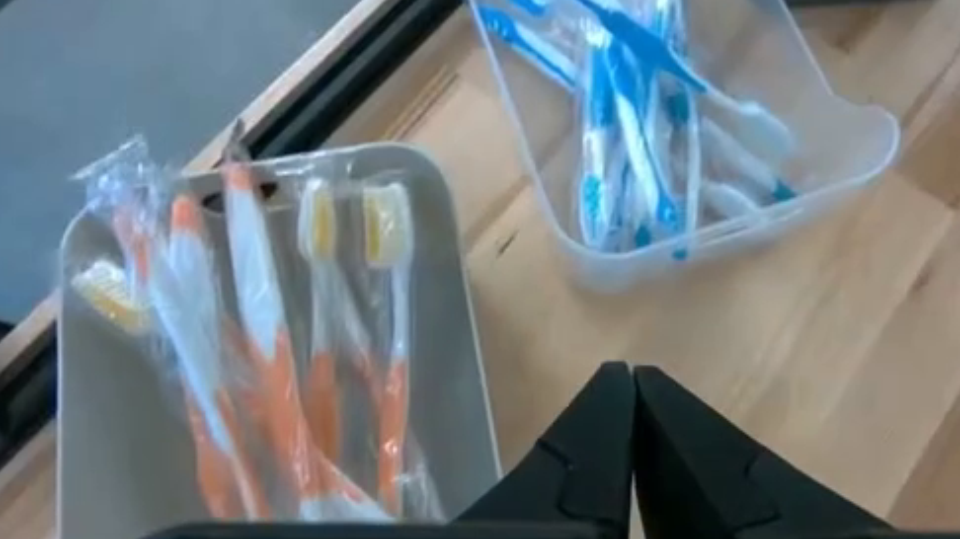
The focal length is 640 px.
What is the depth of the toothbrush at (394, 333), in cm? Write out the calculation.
True span ≈ 10.9 cm
Edge pixels: (386, 186), (402, 478)
Span in pixels = sqrt((402 - 386)^2 + (478 - 186)^2) = 292 px
Distance = focal length * true span / span in pixels = 640 * 10.9 / 292 = 23.9 cm
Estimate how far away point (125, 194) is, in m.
0.22
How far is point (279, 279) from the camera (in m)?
0.23
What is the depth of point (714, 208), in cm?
30.8
